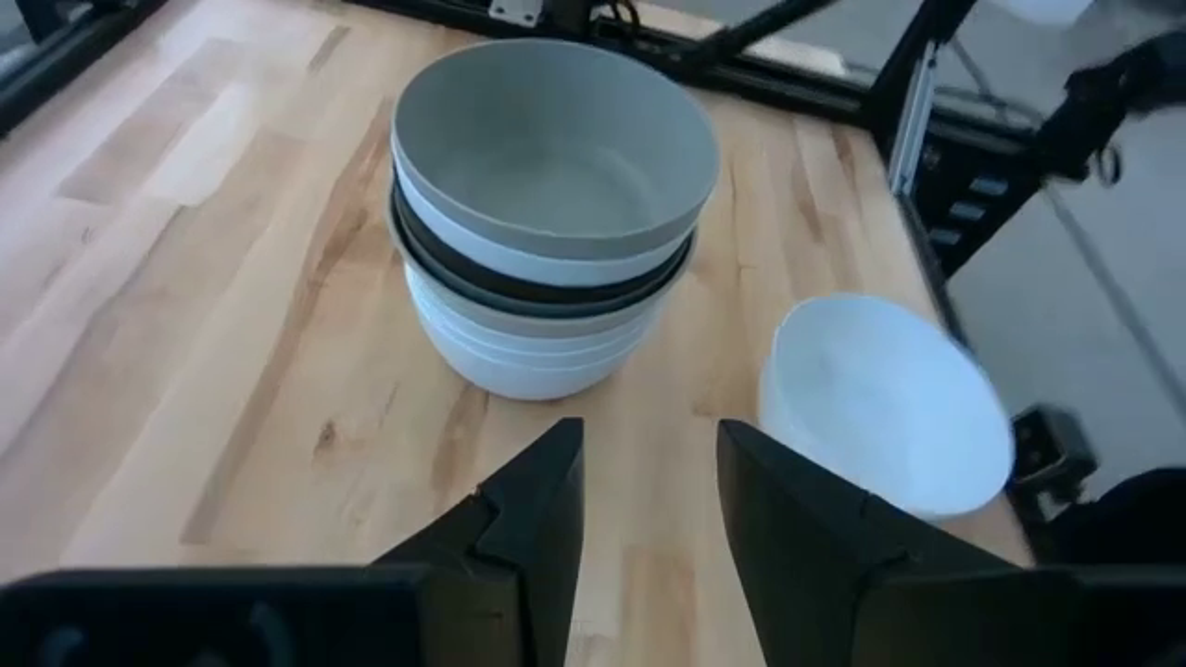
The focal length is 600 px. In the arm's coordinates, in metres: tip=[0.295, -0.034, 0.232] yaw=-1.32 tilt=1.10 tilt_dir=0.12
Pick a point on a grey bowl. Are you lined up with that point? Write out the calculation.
Grey bowl: at (555, 151)
Where the gripper would land if lowered straight down: below the picture
Offset right in the picture ≈ -0.013 m
Offset up in the picture ≈ 0.263 m
Picture right, in the arm's axes = (cos(yaw), sin(yaw)) = (cos(-1.32), sin(-1.32)) = (0.248, -0.969)
Picture up, in the arm's axes = (-sin(yaw), cos(yaw)) = (0.969, 0.248)
Move = offset right × picture right + offset up × picture up = -0.013 × (0.248, -0.969) + 0.263 × (0.969, 0.248) = (0.252, 0.078) m
New position = tip + move = (0.295, -0.034) + (0.252, 0.078) = (0.547, 0.044) m
Length of the move = √(0.252² + 0.078²) = 0.264 m
Lined up (within 0.02 m)? 0.264 ≥ 0.02, so no
